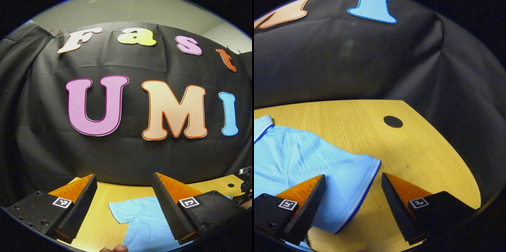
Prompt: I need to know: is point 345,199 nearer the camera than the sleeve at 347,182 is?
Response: yes

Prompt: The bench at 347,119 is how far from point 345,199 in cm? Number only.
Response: 20.4

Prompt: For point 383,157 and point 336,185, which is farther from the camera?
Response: point 383,157

